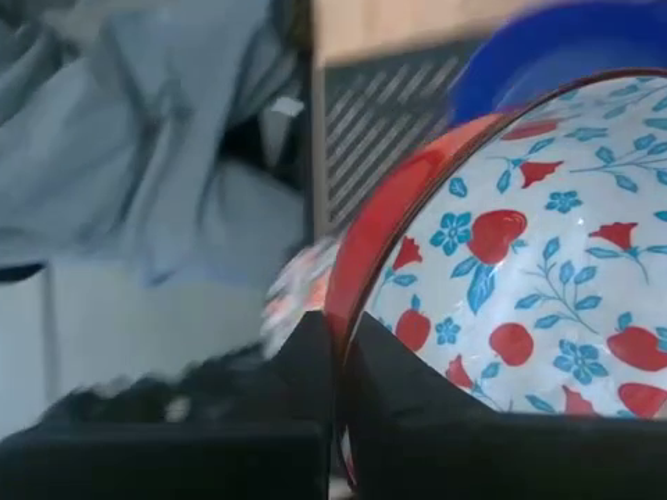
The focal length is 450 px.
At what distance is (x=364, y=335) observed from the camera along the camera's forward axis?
0.089m

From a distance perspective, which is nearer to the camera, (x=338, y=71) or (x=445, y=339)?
(x=445, y=339)

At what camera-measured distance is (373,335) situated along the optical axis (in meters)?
0.089

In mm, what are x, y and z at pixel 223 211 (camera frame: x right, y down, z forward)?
(-182, -62, 720)

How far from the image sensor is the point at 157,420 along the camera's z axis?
1.788 ft

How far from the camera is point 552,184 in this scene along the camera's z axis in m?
0.148

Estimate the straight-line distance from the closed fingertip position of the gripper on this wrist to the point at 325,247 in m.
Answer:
0.182

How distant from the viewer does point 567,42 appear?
10.36 inches

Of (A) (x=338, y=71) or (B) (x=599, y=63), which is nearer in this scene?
(B) (x=599, y=63)

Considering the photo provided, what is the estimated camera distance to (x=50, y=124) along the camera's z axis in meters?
0.510

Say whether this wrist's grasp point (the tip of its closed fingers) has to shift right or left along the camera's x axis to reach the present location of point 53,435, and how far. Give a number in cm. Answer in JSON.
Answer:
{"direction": "left", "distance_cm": 2.1}

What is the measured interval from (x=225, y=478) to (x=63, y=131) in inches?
23.87

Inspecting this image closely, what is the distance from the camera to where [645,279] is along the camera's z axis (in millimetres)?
159

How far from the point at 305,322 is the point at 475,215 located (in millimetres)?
77

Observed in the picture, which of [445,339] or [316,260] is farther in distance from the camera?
[316,260]

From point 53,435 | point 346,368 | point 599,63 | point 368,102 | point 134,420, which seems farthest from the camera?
point 134,420

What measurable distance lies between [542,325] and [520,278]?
0.019m

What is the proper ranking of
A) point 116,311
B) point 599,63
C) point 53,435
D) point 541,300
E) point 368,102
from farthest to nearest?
1. point 116,311
2. point 368,102
3. point 599,63
4. point 541,300
5. point 53,435

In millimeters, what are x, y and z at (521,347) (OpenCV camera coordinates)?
(65, 34, 163)

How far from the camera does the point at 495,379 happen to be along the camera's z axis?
0.160 m

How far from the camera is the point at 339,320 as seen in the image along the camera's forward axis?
0.302 ft

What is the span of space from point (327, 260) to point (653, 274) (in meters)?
0.173

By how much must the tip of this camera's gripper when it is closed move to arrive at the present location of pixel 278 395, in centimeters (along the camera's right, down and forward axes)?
(-0.8, 0.1, -4.6)

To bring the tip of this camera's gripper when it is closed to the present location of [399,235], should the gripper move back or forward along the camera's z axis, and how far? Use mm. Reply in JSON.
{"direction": "back", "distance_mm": 19}

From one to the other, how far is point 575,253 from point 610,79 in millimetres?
68

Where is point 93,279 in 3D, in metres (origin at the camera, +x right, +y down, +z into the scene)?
(-0.635, 0.079, 1.127)

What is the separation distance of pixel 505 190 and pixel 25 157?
552 mm
